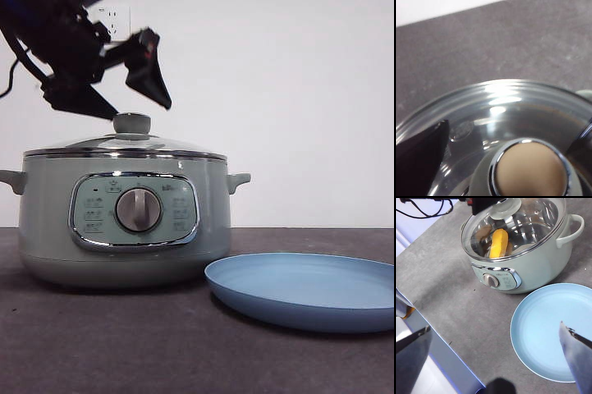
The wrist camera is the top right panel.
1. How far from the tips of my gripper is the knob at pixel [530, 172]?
Approximately 27 millimeters
